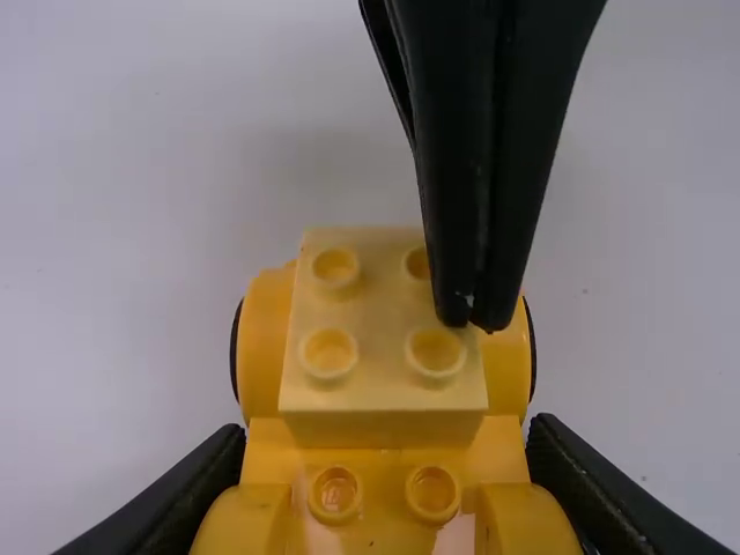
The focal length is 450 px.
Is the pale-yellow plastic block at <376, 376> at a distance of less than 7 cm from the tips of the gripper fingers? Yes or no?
Yes.
